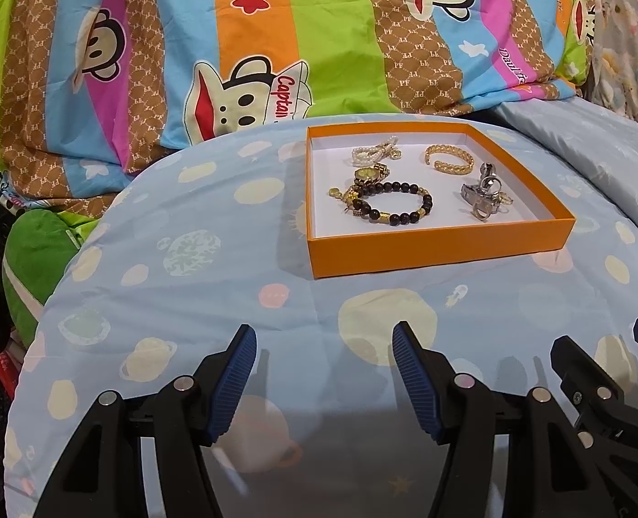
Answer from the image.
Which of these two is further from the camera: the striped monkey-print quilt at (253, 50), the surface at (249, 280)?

striped monkey-print quilt at (253, 50)

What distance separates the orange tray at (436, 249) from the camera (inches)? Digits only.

6.4

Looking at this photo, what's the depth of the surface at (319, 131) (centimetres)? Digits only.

30.5

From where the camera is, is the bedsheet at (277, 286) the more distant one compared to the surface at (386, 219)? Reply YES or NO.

NO

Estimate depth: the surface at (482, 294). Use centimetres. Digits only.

15.1

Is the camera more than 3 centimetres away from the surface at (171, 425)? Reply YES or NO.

YES

